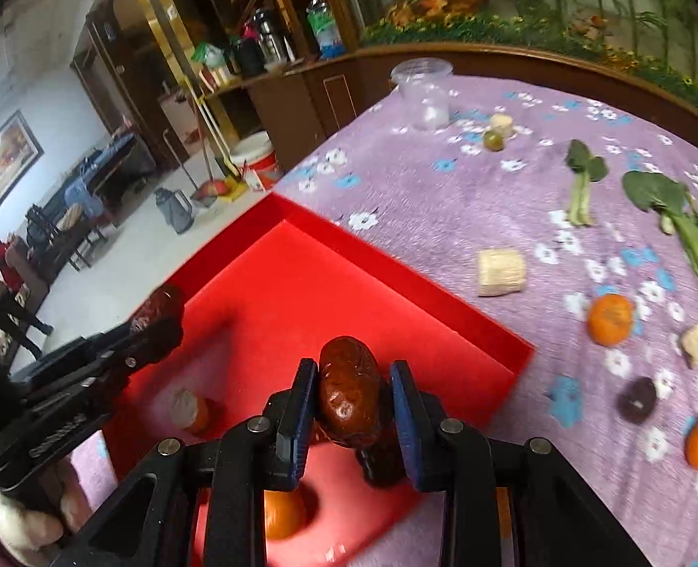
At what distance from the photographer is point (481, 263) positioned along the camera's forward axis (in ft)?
0.561

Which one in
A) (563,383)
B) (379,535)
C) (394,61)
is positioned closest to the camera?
(379,535)

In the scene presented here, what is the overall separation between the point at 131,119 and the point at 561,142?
13.213 feet

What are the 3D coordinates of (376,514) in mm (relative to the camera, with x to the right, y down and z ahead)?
(14, 118, 120)

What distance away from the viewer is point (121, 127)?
9.059 ft

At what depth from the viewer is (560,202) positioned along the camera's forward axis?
0.214 metres

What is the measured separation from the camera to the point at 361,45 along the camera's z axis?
1.038 m

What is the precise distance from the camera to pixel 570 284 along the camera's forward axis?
16.7 cm

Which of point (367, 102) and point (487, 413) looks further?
point (367, 102)

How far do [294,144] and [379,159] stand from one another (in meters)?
1.372

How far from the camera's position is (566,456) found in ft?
0.356

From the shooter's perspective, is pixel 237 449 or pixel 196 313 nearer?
pixel 237 449

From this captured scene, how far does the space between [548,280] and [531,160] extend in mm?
163

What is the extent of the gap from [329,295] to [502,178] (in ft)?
0.658

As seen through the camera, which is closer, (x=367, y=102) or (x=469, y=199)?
(x=469, y=199)

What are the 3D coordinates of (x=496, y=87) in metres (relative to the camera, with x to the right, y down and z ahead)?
(0.260, -0.350, 0.401)

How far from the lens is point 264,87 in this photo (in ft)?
4.035

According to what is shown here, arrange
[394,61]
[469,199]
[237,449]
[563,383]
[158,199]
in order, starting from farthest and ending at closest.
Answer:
[158,199] > [394,61] > [469,199] > [563,383] > [237,449]

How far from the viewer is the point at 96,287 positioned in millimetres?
1940

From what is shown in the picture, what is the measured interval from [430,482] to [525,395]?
109mm

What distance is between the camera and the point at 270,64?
1181 mm

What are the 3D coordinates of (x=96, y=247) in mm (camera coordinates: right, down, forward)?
(-2855, -427, 2480)

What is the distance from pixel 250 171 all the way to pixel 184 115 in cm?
288.4
